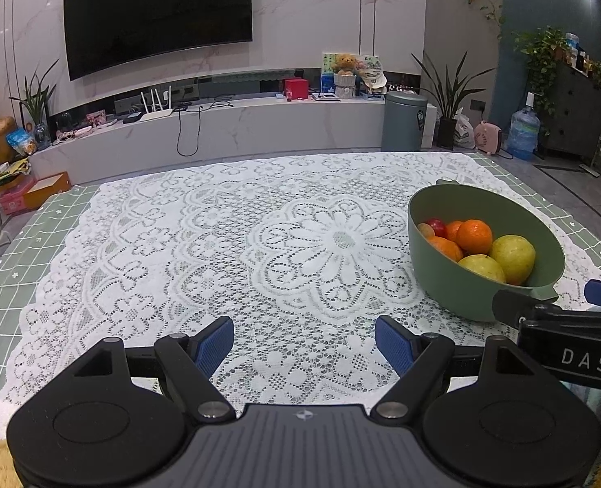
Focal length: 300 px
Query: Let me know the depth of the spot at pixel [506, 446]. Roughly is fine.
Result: Roughly 4 cm.
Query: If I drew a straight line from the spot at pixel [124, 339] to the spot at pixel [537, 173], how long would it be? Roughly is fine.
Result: Roughly 256 cm.
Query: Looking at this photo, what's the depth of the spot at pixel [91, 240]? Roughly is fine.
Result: Roughly 41 cm.
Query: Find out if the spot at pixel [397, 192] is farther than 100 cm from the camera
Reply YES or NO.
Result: NO.
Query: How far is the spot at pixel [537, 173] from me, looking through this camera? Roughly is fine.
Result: Roughly 176 cm.
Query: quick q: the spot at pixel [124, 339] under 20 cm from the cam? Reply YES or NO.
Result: NO.
